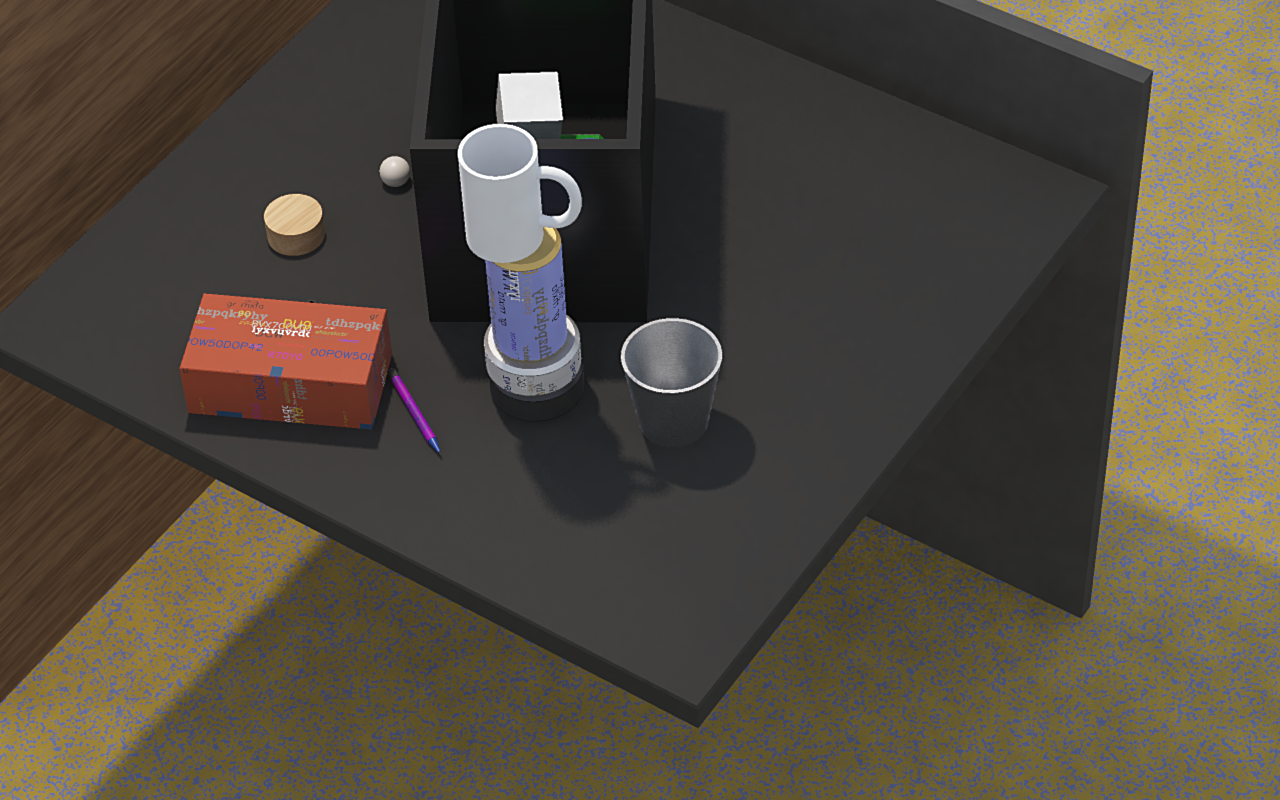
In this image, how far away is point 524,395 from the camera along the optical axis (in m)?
2.879

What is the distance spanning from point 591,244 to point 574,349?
4.05 inches

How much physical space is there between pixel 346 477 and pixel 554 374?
0.205 m

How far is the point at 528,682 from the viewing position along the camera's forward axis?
140.70 inches

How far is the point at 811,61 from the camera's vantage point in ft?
10.678

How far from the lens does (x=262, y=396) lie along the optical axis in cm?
289.8

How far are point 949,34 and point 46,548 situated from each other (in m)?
1.144

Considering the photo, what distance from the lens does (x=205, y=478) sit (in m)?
3.761

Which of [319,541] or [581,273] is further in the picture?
[319,541]

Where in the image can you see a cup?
(672, 379)

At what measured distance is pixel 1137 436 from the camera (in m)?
3.784

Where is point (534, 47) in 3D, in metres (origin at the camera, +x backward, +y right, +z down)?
(-3.126, -0.101, -0.338)

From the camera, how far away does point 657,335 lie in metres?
2.876

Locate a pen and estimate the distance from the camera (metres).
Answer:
[413,409], 2.914 metres

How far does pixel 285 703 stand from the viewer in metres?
3.565

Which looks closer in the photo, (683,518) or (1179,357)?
(683,518)

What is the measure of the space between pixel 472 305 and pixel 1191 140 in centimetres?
143.2

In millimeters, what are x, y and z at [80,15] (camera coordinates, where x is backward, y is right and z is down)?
(-3186, -546, -375)

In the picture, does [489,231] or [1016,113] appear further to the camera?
[1016,113]
